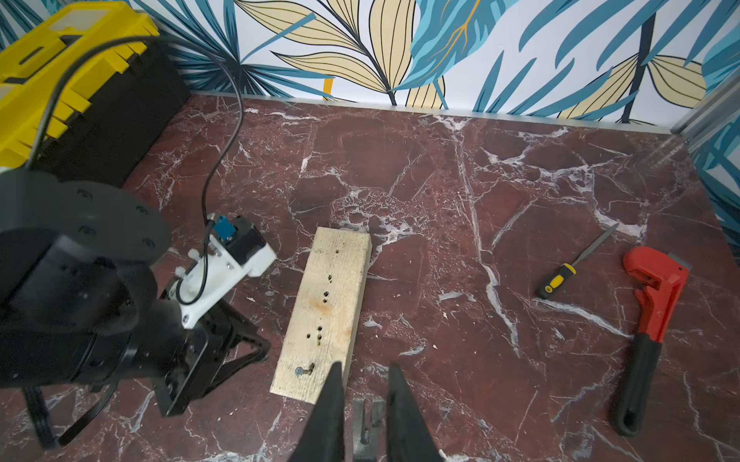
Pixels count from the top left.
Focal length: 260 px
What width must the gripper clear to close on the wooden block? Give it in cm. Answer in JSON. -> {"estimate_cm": 8.4}
